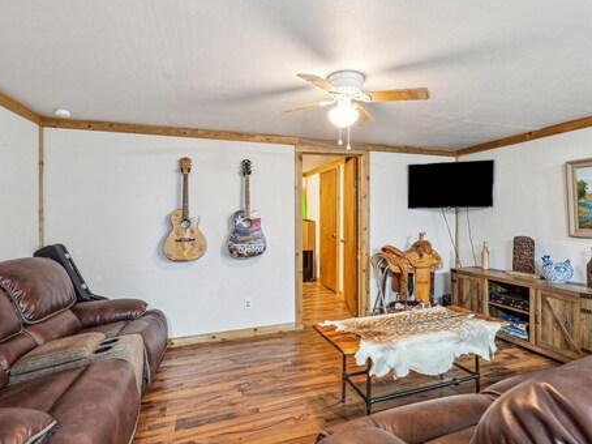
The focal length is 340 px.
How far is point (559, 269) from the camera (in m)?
3.260
